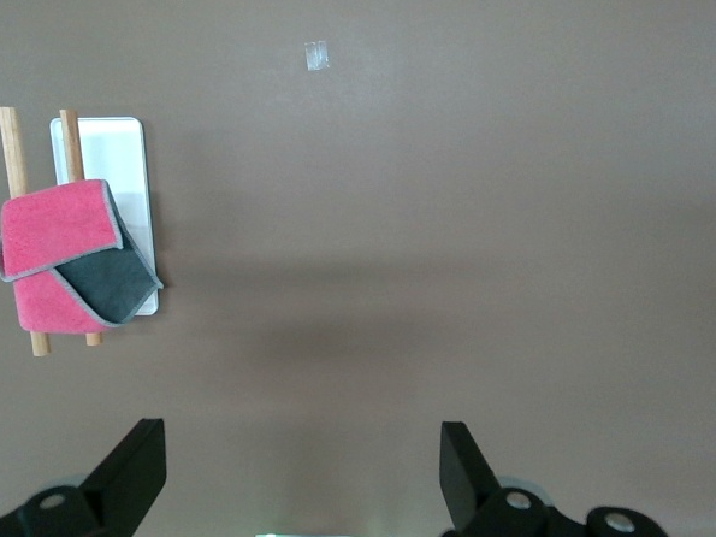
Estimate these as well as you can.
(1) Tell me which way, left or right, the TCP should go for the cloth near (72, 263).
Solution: Left
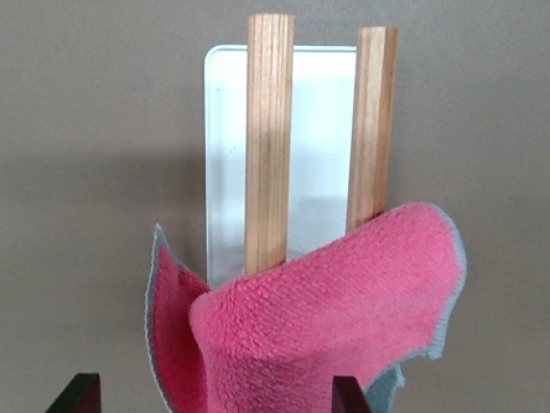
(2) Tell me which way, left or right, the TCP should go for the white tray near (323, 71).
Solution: Right
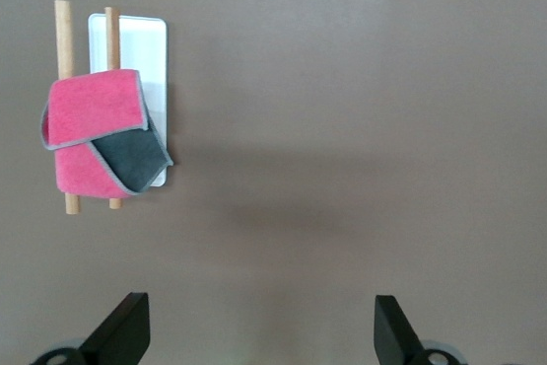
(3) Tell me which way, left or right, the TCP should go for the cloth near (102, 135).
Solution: Left
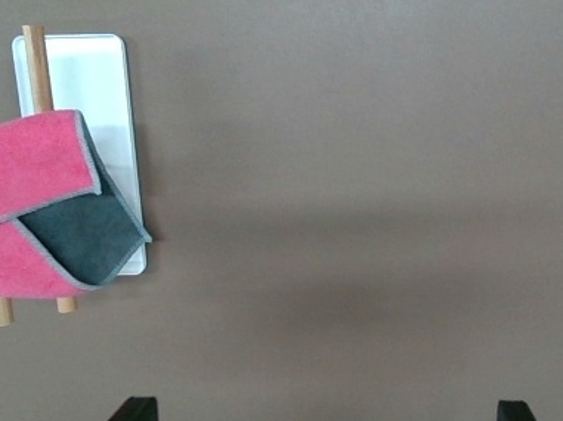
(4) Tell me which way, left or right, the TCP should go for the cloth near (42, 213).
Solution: Left
